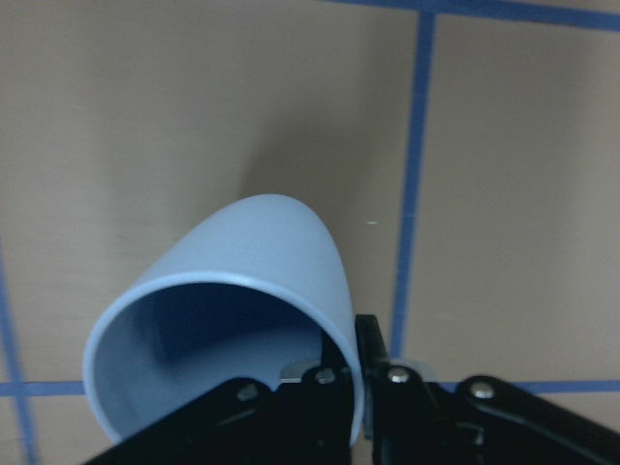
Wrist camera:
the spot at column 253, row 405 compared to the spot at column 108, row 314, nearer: the spot at column 253, row 405
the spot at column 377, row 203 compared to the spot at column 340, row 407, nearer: the spot at column 340, row 407
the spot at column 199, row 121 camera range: 23 cm
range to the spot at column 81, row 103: 22 cm
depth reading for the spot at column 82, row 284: 25 cm
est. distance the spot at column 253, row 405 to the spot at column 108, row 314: 5 cm
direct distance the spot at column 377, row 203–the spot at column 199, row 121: 10 cm
